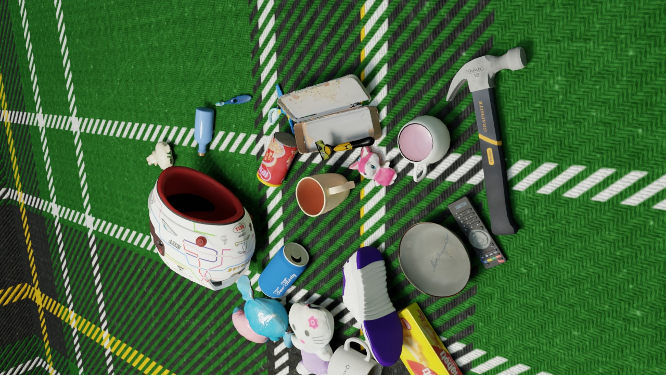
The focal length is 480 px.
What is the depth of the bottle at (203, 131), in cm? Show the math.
Edge pixels: (205, 107), (202, 156)
True size ≈ 13.4 cm
Apparent size = √((205 - 202)² + (156 - 107)²) = 49 px
Depth = focal length × true size / apparent size = 480 × 13.4 / 49 = 131.3 cm
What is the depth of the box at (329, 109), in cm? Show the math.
Edge pixels: (293, 133), (376, 108)
True size ≈ 18.5 cm
Apparent size = √((376 - 293)² + (133 - 108)²) = 87 px
Depth = focal length × true size / apparent size = 480 × 18.5 / 87 = 102.1 cm
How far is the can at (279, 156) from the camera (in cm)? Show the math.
Edge pixels: (289, 133), (267, 185)
True size ≈ 13.5 cm
Apparent size = √((289 - 267)² + (185 - 133)²) = 56 px
Depth = focal length × true size / apparent size = 480 × 13.5 / 56 = 115.7 cm
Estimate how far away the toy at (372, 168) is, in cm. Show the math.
Edge pixels: (360, 155), (396, 178)
True size ≈ 8.9 cm
Apparent size = √((396 - 360)² + (178 - 155)²) = 43 px
Depth = focal length × true size / apparent size = 480 × 8.9 / 43 = 99.3 cm
